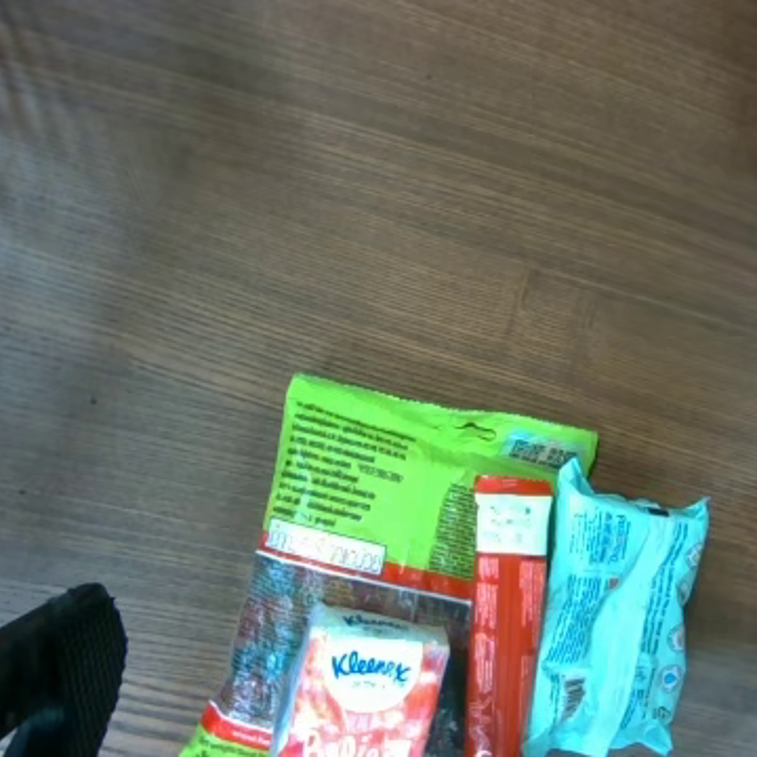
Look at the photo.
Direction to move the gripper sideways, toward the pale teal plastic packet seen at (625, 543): right.
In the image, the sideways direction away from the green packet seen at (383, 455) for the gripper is right.
